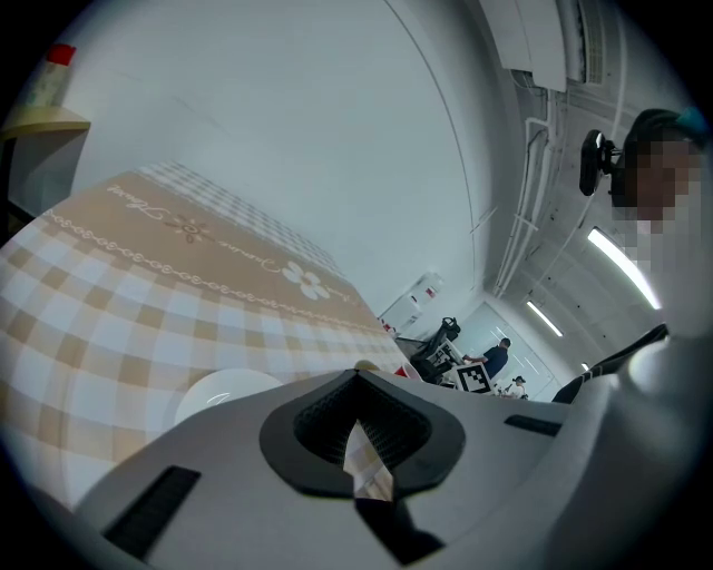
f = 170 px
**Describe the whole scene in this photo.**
A grey and black gripper is held over a table covered with a brown and white checked cloth decorated with flowers and writing, with a round white item on it. Someone wearing a head-mounted device is close by on the right, their face pixelated. Behind are white walls, ceiling pipes, strip lights and a few people in the distance.

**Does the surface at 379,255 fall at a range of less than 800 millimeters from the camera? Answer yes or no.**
No.

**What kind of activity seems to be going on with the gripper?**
Handling items on a table

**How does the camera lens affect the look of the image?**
Strong fisheye distortion with dark corners

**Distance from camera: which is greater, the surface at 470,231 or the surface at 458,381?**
The surface at 470,231.

